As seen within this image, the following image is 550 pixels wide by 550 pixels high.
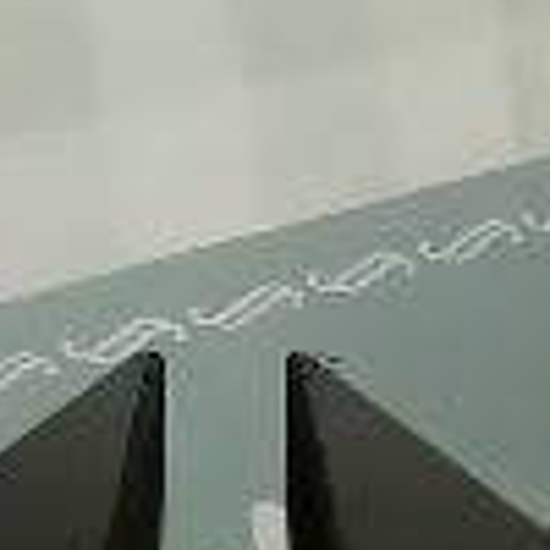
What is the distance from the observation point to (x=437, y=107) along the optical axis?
1.188 ft

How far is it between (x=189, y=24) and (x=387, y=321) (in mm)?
100

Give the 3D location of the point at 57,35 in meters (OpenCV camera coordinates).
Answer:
(-0.053, -0.058, 0.319)

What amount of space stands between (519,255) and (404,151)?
49mm

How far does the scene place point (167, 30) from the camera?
32.9 centimetres

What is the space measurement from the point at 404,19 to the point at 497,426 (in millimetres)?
122

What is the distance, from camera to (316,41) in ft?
1.132

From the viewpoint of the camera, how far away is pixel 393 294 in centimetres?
36.7

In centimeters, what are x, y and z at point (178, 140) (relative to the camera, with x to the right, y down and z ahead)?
(-2.5, -3.4, 33.5)

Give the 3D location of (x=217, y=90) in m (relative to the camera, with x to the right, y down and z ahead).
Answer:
(-0.015, -0.047, 0.337)

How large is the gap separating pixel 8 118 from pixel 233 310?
0.079 metres

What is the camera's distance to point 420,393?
1.235 ft

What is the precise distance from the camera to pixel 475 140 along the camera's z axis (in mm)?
369

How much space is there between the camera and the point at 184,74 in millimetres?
333

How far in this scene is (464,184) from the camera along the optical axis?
37.0 centimetres

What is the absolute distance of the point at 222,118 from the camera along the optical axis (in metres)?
0.339
